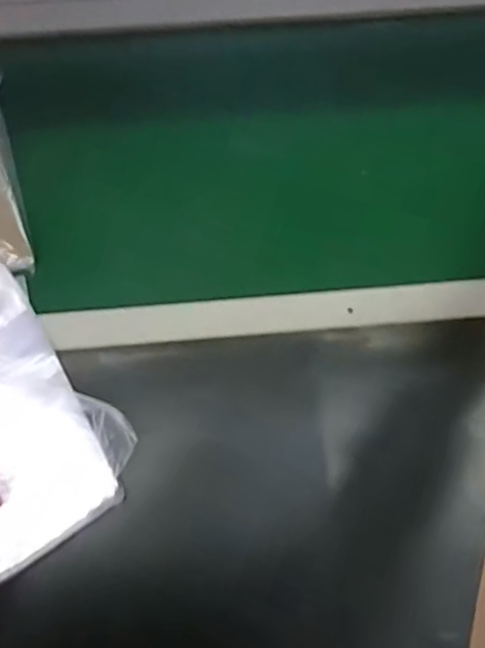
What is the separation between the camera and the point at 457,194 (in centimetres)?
52.9

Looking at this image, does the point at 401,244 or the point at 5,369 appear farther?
the point at 401,244

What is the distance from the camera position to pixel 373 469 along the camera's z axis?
531 mm

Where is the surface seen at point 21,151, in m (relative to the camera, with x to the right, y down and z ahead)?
(-0.201, -0.158, 0.486)

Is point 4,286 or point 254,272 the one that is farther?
point 254,272

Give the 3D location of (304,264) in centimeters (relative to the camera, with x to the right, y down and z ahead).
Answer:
(5.8, -5.8, 53.4)

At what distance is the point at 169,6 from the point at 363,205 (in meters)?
0.33

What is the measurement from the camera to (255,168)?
512mm

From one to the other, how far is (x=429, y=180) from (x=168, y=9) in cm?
36.1

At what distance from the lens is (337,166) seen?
52.2cm

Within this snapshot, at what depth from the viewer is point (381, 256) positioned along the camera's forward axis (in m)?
0.54

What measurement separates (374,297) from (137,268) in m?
0.21

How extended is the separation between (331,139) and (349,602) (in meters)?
0.41

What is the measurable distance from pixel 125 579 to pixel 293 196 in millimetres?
376

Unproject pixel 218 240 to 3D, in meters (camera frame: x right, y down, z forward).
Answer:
(-0.023, -0.078, 0.511)

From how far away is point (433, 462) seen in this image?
1.729ft

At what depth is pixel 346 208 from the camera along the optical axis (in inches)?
20.98

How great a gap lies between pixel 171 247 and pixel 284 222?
0.360 feet

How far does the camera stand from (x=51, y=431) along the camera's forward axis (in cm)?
45.1

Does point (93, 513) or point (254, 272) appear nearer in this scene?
point (93, 513)

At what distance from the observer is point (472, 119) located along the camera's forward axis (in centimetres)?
50.9
